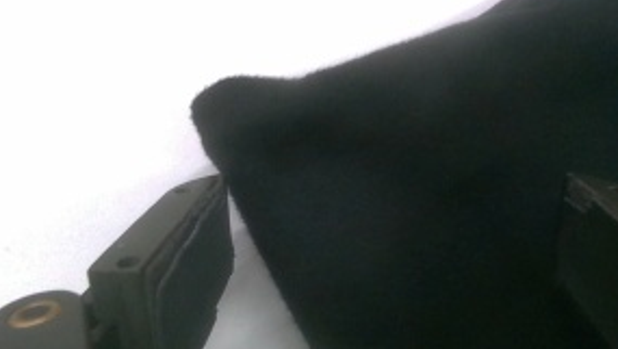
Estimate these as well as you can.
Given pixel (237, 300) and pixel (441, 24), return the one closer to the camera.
pixel (237, 300)

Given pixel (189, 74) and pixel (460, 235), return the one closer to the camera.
pixel (460, 235)

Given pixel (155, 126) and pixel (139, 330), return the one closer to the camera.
pixel (139, 330)

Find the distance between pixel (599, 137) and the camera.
around 135 mm

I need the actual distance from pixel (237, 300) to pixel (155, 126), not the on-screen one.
around 57 mm

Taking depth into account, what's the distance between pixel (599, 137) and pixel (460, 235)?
around 62 mm

